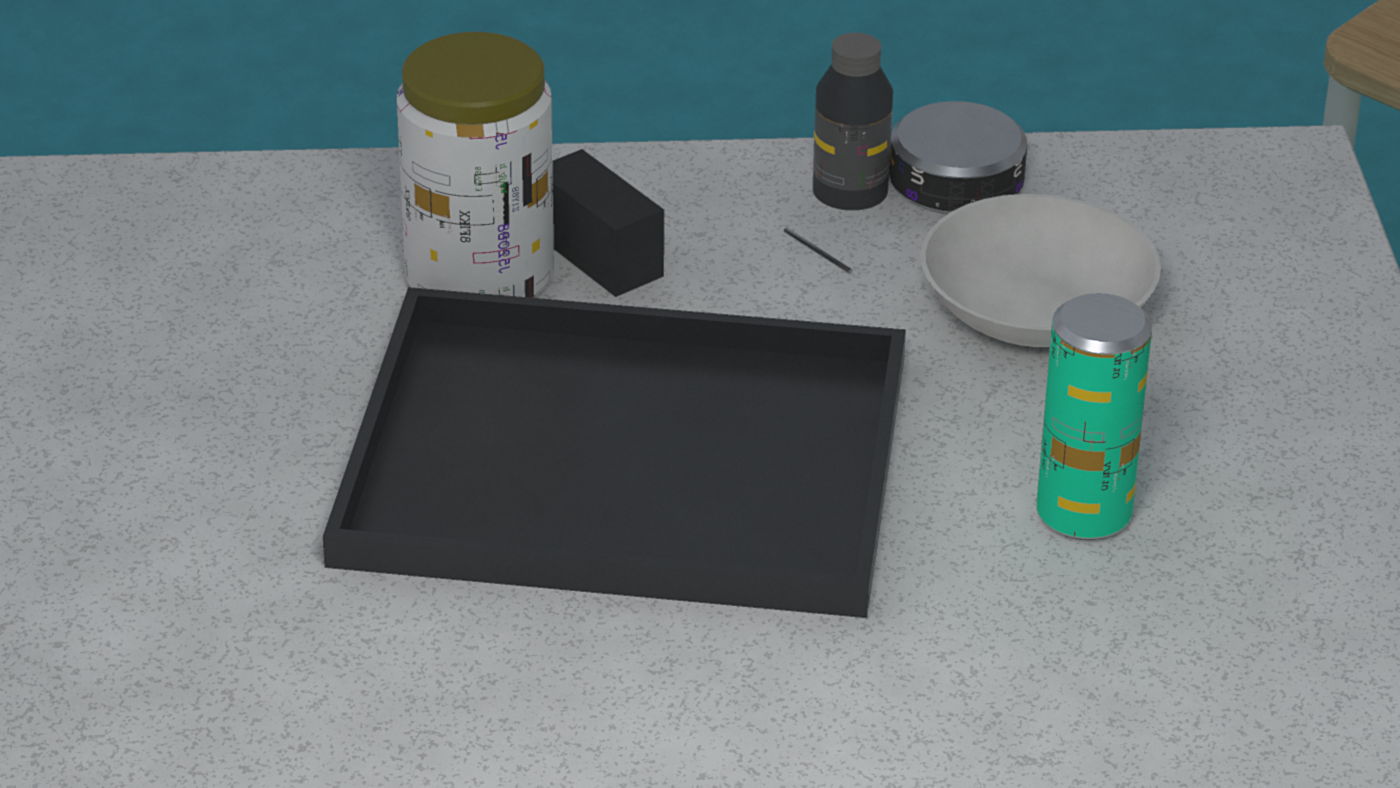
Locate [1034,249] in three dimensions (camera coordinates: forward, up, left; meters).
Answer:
(2.161, 0.088, -0.203)

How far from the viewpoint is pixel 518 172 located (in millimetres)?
2064

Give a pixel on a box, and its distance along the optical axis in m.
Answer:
(606, 224), 2.111 m

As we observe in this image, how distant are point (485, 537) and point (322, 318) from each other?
234 mm

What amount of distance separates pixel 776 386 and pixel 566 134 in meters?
1.649

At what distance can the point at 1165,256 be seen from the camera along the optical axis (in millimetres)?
2177

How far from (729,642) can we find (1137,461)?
24.9 centimetres

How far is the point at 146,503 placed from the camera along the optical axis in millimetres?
1972

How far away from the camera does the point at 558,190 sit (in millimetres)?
2143

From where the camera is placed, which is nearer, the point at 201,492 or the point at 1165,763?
the point at 1165,763

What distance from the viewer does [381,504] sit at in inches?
77.50

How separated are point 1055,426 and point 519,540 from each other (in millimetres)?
298

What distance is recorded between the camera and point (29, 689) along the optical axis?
1847 mm

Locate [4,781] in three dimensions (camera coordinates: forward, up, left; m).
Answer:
(1.791, -0.195, 0.349)

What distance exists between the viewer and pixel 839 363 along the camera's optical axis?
2079mm

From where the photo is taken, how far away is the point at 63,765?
1801 millimetres

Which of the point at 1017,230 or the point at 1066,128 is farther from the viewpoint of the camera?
the point at 1066,128

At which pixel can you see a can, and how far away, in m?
[1093, 415], 1.899 m

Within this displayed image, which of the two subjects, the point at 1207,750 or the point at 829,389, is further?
the point at 829,389
